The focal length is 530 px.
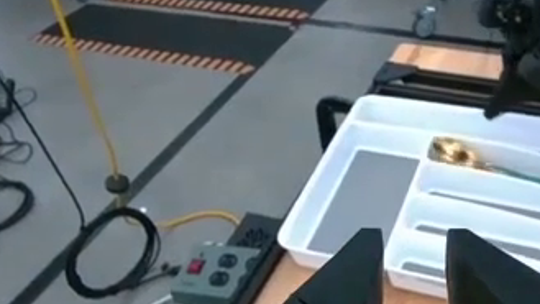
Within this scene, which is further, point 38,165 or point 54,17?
point 54,17

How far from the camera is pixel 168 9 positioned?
10.935 feet

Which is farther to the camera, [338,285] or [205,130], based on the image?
[205,130]

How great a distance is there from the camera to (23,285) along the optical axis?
73.55 inches

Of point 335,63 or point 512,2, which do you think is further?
point 335,63

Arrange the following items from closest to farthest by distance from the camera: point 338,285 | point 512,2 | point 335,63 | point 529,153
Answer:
point 338,285 < point 512,2 < point 529,153 < point 335,63

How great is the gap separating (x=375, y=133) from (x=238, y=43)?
7.282 ft

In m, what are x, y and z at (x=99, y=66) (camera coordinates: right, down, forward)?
(-0.843, -0.432, 2.913)

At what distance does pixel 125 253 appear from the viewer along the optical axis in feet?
6.01

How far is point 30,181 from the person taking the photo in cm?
229.1

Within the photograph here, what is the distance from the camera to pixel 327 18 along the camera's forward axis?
9.688ft

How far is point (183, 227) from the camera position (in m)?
1.91

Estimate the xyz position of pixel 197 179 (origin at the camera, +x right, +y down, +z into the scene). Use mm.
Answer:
(-260, 106, 2092)

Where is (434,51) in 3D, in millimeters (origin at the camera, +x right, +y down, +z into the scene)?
(299, -183, 937)

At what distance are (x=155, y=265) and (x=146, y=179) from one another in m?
0.44

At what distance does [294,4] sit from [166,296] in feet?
6.60

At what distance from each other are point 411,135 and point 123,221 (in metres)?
1.43

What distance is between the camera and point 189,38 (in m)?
3.01

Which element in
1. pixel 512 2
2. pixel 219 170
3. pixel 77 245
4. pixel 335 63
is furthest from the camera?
pixel 335 63

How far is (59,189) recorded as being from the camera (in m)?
2.21

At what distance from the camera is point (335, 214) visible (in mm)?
670

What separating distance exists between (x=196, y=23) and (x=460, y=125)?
8.552 ft

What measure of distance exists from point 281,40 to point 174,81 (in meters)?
0.59
